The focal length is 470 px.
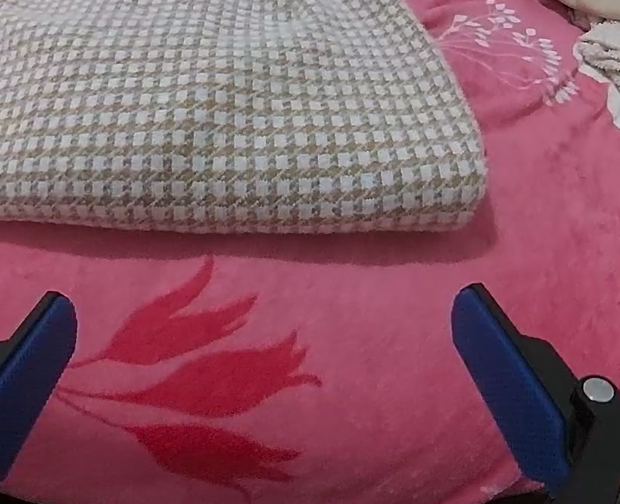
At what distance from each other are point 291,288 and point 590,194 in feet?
0.81

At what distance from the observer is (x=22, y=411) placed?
0.08m

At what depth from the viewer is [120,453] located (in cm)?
21.0

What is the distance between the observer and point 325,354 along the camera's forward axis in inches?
9.51

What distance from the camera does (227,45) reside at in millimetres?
281

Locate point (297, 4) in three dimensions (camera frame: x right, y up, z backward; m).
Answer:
(-0.007, 0.197, -0.334)

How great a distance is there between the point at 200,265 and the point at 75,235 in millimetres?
81

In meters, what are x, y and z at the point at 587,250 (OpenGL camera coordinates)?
(0.194, -0.007, -0.285)

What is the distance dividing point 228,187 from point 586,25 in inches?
21.76

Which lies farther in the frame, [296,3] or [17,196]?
[296,3]

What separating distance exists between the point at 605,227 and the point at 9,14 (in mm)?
493

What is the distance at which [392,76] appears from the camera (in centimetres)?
29.3

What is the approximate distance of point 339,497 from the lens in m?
0.22

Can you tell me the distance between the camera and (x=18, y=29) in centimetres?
26.3

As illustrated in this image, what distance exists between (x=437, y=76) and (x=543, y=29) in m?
0.33

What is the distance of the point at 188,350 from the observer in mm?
235

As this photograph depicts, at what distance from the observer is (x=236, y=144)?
249mm

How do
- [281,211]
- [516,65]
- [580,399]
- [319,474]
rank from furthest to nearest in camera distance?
[516,65] → [281,211] → [319,474] → [580,399]

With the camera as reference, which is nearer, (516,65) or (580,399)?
(580,399)

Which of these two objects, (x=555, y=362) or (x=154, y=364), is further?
(x=154, y=364)

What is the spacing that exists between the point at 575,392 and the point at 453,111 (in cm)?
23.1

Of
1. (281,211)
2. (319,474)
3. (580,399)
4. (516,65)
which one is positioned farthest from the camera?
(516,65)

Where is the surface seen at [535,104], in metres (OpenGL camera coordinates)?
(0.214, 0.126, -0.382)
